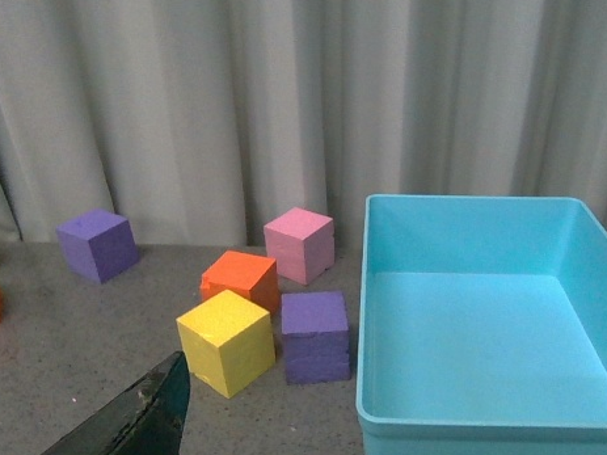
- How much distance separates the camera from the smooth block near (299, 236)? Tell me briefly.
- The smooth block near (299, 236) has a depth from the camera of 59.1 cm.
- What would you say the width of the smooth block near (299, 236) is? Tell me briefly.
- To fit around the smooth block near (299, 236), the fingers should spread 8.0 cm.
